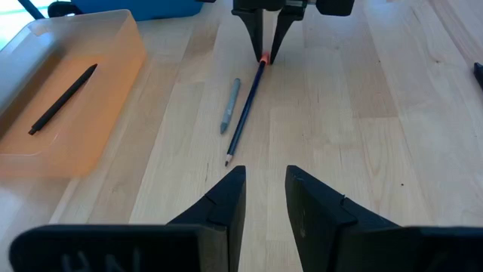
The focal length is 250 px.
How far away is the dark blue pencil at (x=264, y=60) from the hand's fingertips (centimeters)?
Approximately 27.1 cm.
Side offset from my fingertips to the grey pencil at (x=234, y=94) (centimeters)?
2.3 cm to the left or so.
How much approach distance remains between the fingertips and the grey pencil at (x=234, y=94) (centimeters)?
Around 22.4 cm to go.
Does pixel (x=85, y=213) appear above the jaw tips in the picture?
No.
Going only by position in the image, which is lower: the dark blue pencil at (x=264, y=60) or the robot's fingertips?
In the image, the robot's fingertips appear lower than the dark blue pencil at (x=264, y=60).
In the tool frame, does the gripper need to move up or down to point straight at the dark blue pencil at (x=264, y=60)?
The gripper should go up.
